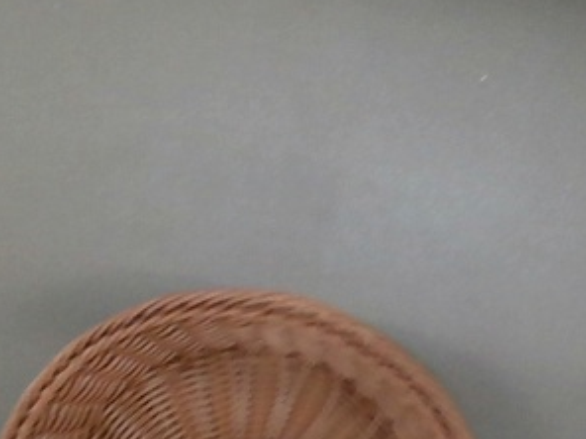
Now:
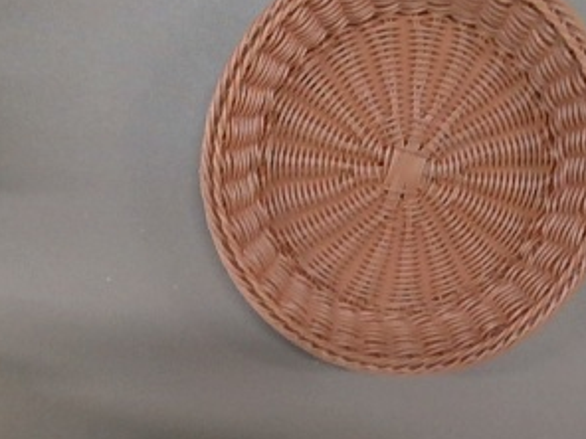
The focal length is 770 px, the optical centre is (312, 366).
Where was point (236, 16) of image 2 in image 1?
[83, 308]
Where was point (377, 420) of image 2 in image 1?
out of view
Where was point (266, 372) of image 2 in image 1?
out of view
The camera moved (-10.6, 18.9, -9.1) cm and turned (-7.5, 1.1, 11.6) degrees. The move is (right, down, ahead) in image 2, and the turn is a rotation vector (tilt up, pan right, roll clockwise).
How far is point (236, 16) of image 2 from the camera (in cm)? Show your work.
Match in image 1: (83, 308)
Lens distortion: small
Without the rotation = (83, 308) rotated by (7.5, -1.1, -11.6) degrees = (46, 255)
Parallax in y = 255 - 16 = 239 px
Pixels from centre = 255 - 366 = -111 px
Depth = (focal length * move down - pixels from centre * move ahead) / parallax = (770 * 18.9 - (-111) * (-9.1)) / 239 = (14553 - 1010.1) / 239 = 13542.9 / 239 = 56.7 cm
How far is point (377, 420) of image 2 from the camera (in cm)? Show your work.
Match in image 1: out of view, so can't triangulate
Depth ~ 64.4 cm
